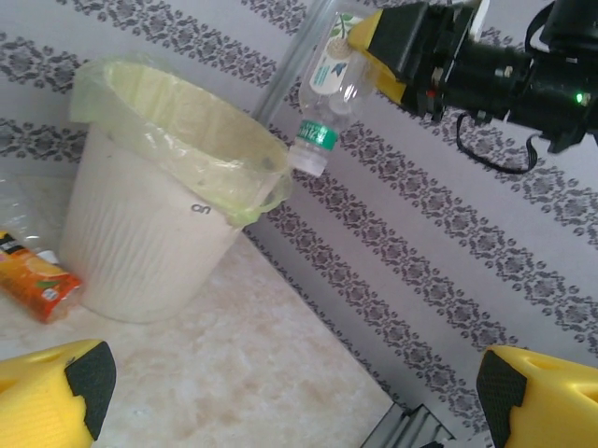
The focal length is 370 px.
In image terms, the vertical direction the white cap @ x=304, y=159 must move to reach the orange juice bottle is down.
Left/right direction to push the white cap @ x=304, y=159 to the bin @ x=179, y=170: left.
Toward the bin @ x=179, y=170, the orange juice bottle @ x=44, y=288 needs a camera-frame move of 18.1 centimeters to the right, 13.6 centimeters up and 4.9 centimeters back.
